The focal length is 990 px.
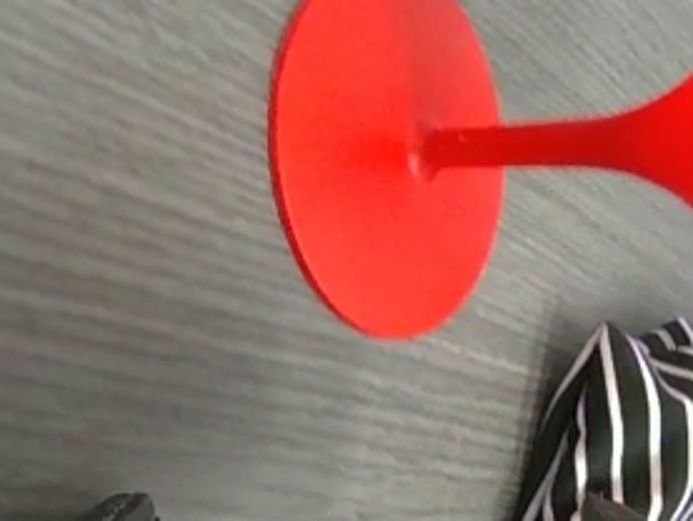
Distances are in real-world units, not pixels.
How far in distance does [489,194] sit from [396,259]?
0.126 feet

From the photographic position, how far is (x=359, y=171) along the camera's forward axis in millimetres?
188

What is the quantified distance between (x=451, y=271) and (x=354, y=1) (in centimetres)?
5.9

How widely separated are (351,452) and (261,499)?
0.026m

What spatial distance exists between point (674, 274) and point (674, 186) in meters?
0.167

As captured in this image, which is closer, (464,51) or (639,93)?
(464,51)

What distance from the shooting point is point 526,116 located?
9.52 inches

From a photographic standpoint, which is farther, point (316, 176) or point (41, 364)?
point (316, 176)

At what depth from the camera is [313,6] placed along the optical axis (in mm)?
180

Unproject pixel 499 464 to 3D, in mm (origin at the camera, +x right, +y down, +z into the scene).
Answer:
(37, 49, 233)

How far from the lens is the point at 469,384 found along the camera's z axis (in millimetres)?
222

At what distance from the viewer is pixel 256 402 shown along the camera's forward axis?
16.8cm

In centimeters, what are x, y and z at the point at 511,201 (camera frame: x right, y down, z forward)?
(3.9, -1.3, 23.7)

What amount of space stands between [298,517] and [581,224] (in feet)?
0.419

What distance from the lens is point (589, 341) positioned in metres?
0.250

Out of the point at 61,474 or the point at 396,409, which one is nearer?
the point at 61,474

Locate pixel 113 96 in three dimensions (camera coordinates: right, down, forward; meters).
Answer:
(-0.033, -0.023, 0.146)

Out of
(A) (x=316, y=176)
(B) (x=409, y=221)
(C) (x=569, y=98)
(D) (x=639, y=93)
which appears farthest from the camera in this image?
(D) (x=639, y=93)

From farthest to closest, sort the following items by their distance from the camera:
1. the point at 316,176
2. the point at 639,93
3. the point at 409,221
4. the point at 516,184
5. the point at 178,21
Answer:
the point at 639,93 > the point at 516,184 > the point at 409,221 > the point at 316,176 > the point at 178,21

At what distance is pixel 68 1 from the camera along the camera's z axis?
0.141 metres

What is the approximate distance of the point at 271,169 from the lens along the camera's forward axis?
172 millimetres

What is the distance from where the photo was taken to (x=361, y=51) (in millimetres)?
189
